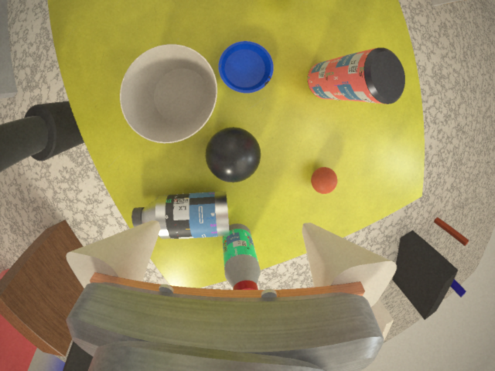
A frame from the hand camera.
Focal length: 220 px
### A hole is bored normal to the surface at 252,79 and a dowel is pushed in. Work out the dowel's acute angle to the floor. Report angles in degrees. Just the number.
90

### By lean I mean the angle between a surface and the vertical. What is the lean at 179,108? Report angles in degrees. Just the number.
90

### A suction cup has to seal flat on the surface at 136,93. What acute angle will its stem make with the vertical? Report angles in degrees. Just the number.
84

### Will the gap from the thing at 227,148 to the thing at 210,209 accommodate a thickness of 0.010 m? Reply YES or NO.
YES.

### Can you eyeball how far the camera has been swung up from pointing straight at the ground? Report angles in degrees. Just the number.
24

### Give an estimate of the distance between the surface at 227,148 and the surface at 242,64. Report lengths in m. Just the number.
0.116

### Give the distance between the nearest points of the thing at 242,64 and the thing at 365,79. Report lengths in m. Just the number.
0.051

